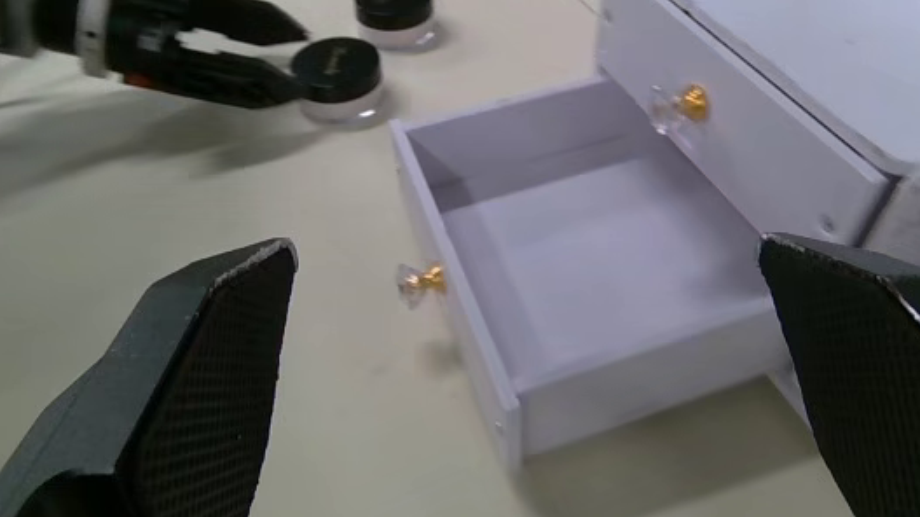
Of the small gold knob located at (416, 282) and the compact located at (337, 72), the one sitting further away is the compact.
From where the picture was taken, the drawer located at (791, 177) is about eight inches away.
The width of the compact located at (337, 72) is two inches.
